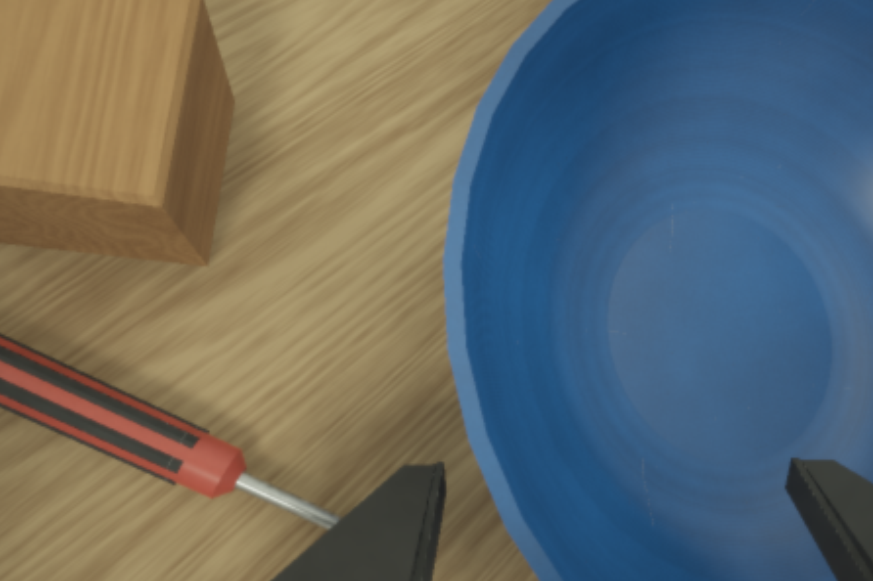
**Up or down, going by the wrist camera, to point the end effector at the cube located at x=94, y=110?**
Up in the wrist-cam view.

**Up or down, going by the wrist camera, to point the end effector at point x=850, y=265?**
Up in the wrist-cam view.

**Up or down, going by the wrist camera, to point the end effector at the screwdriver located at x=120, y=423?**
Up in the wrist-cam view.

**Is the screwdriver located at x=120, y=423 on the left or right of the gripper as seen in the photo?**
Easy: left.

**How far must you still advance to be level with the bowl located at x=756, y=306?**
6 cm forward.

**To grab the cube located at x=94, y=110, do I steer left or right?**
Hmm, left.

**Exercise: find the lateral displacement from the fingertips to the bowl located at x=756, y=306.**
Around 5 cm right.

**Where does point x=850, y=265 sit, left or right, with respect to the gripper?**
The answer is right.

